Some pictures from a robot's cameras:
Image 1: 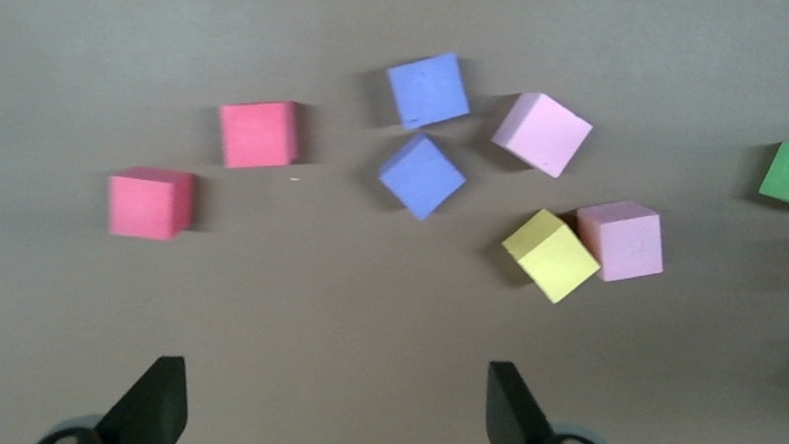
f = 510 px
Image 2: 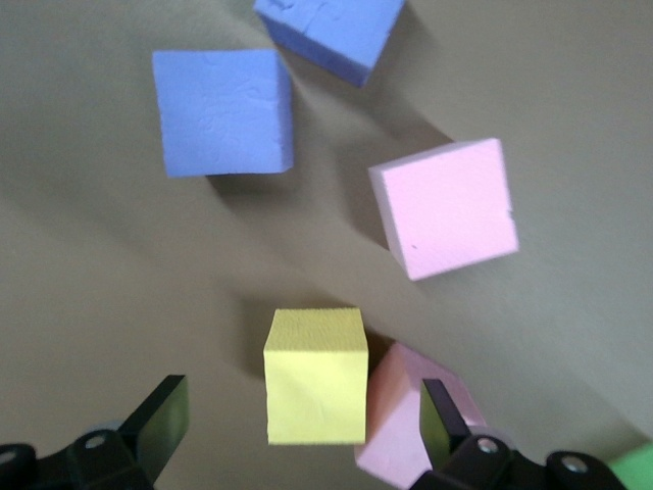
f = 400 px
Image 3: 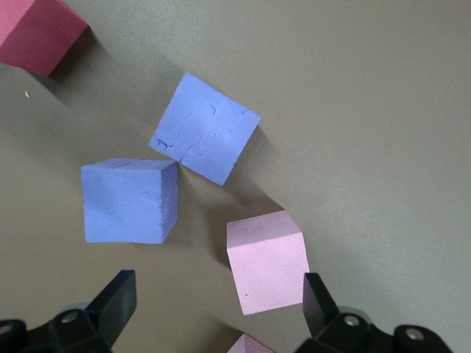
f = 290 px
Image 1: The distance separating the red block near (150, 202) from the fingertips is 399 millimetres.
